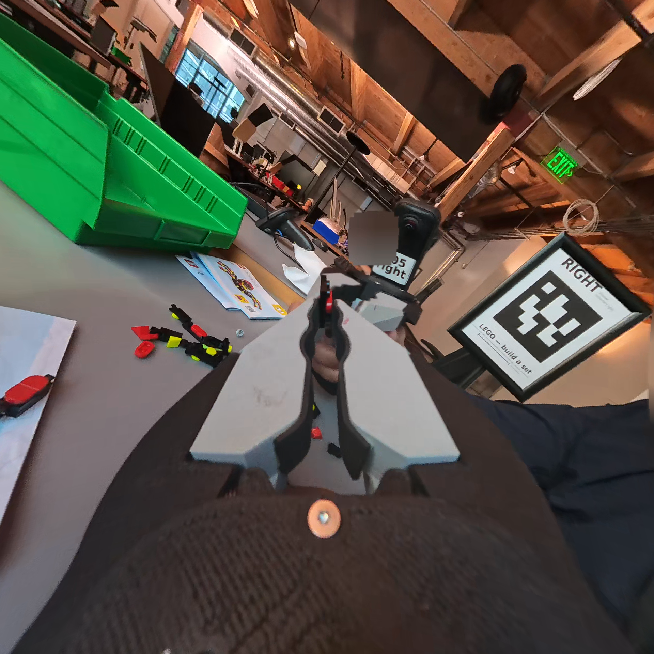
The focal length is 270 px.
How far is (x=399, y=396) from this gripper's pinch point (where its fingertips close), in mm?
84

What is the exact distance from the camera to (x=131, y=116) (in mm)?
404

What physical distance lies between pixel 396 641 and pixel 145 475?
0.181 feet

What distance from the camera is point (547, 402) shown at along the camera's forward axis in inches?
129.53

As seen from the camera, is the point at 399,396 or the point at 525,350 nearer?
the point at 399,396

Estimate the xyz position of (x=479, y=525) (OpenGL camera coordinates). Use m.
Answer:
(0.027, -0.036, -0.049)

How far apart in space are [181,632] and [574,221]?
5.086 m

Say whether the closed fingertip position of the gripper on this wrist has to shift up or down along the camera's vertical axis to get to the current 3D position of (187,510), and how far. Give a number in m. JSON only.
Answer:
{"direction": "down", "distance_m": 0.051}

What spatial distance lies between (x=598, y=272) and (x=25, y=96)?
87.9 cm

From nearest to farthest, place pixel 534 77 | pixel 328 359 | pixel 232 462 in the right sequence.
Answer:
pixel 232 462, pixel 328 359, pixel 534 77

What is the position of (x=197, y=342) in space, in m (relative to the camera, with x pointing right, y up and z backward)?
(-0.114, -0.014, -0.242)

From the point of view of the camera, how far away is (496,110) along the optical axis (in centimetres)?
298.0

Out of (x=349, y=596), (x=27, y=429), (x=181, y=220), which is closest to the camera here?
(x=349, y=596)

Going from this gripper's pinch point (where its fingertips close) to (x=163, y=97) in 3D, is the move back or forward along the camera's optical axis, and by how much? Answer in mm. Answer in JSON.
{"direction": "forward", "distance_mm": 436}

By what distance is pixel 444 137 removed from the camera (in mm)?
3363

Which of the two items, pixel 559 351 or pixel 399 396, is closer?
pixel 399 396

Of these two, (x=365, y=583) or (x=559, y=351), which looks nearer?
(x=365, y=583)

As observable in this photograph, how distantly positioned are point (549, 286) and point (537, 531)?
0.723 metres

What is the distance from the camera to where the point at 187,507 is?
0.179ft

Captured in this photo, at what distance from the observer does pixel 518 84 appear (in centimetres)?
272.4

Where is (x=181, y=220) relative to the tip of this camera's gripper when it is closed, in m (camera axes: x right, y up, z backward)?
(-0.161, 0.103, -0.152)

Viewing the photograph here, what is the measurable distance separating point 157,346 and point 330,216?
3055mm

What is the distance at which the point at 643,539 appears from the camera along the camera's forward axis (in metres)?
0.257

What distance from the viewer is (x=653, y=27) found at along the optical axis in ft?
5.828

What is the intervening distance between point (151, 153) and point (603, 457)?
0.720 metres

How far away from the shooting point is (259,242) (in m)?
0.596

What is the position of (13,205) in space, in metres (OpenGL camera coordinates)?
(-0.260, 0.100, -0.227)
